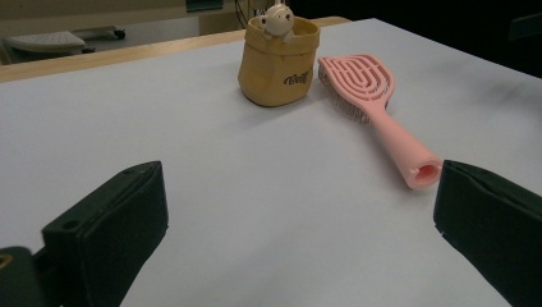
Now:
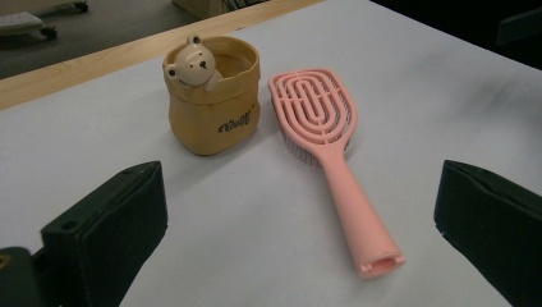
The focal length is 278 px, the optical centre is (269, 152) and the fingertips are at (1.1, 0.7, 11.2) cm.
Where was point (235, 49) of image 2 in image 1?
[297, 26]
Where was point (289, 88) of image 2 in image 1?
[336, 64]
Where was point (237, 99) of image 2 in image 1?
[302, 56]
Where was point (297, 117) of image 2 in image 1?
[345, 81]
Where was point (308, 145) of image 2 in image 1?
[356, 100]
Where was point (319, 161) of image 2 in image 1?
[364, 112]
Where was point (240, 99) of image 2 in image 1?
[304, 57]
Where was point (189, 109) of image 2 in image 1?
[265, 60]
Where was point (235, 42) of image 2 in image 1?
[299, 20]
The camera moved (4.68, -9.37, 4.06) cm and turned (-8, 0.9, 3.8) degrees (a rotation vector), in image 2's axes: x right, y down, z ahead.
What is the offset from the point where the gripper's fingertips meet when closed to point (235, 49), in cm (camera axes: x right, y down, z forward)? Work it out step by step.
Same point in image 1: (297, 26)
Lens distortion: small
With the camera's turn undone = (297, 26) rotated by (8, -0.9, -3.8) degrees = (284, -26)
Parallax in y = -26 - 49 = -75 px
Pixels from centre = -26 - 152 = -178 px
Depth = (focal length * move down - pixels from centre * move ahead) / parallax = (278 * (-9.37) - (-178) * 4.06) / (-75) = (-2604.86 - (-722.68)) / (-75) = -1882.18 / (-75) = 25.1 cm
Right of the camera = (x - centre x) * depth / focal length = (235 - 269) * 25.1 / 278 = -3.1 cm
Down from the camera = (y - centre y) * depth / focal length = (49 - 152) * 25.1 / 278 = -9.3 cm
From the fingertips = (right, down, depth) - fingertips = (-3.1, -9.3, 25.1) - (1.1, 0.7, 11.2) = (-4.2, -10.0, 13.9) cm
Between the fingers? no
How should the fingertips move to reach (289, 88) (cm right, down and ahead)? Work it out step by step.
Same point in image 1: (336, 64)
Lens distortion: small
With the camera's turn undone = (336, 64) rotated by (8, -0.9, -3.8) degrees = (327, 15)
Parallax in y = 15 - 88 = -73 px
Pixels from centre = 15 - 152 = -137 px
Depth = (focal length * move down - pixels from centre * move ahead) / parallax = (278 * (-9.37) - (-137) * 4.06) / (-73) = (-2604.86 - (-556.22)) / (-73) = -2048.64 / (-73) = 28.1 cm
Right of the camera = (x - centre x) * depth / focal length = (289 - 269) * 28.1 / 278 = 2.0 cm
Down from the camera = (y - centre y) * depth / focal length = (88 - 152) * 28.1 / 278 = -6.5 cm
From the fingertips = (right, down, depth) - fingertips = (2.0, -6.5, 28.1) - (1.1, 0.7, 11.2) = (0.9, -7.2, 16.9) cm
Between the fingers? no
